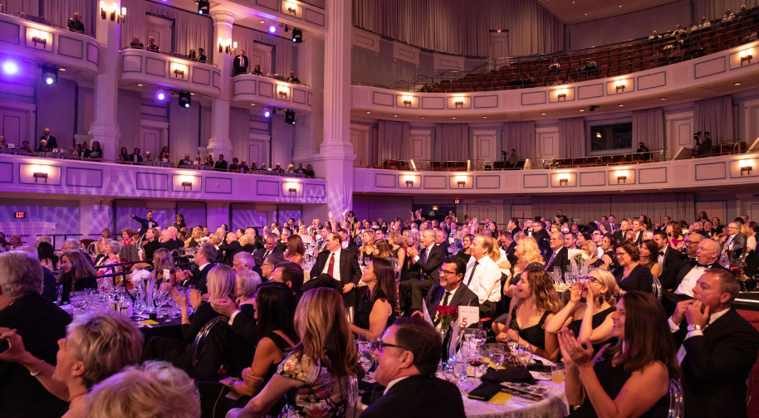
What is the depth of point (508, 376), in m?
2.76
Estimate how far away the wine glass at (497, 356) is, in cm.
286.5
